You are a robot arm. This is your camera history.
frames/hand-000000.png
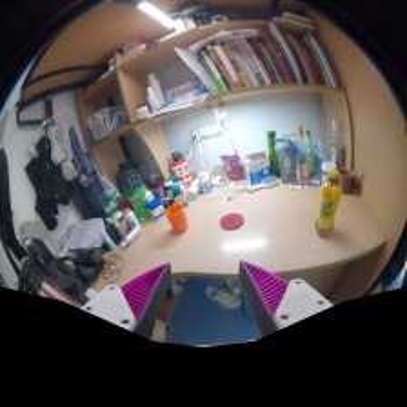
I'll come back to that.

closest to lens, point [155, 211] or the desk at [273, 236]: The desk at [273, 236].
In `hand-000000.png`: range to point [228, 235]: 54 cm.
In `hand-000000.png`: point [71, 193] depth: 66 cm.
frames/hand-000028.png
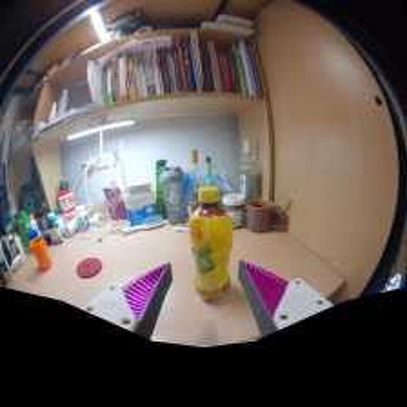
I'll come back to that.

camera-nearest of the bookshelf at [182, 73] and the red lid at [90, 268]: The red lid.
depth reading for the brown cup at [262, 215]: 50 cm.
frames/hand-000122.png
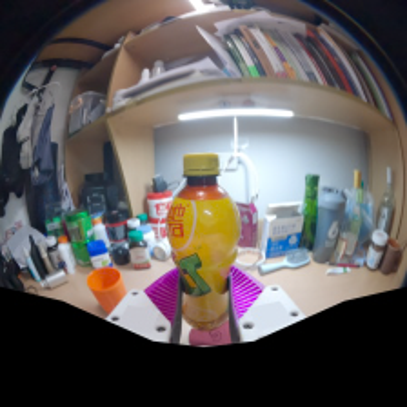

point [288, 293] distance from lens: 28 cm.
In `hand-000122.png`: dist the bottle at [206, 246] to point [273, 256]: 43 cm.
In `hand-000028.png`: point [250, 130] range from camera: 65 cm.
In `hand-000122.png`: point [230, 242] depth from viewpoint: 9 cm.
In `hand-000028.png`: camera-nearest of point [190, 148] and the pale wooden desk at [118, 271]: The pale wooden desk at [118, 271].
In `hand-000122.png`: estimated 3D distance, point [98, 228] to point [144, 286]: 26 cm.
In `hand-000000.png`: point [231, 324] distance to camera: 87 cm.
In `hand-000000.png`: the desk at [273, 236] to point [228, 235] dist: 16 cm.
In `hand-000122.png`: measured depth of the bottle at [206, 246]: 9 cm.
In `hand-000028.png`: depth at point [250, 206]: 52 cm.
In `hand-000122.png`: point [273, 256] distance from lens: 44 cm.
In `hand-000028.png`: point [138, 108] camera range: 44 cm.
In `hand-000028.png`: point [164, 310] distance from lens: 24 cm.
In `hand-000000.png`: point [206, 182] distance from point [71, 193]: 79 cm.
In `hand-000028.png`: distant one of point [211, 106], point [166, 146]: Point [166, 146].
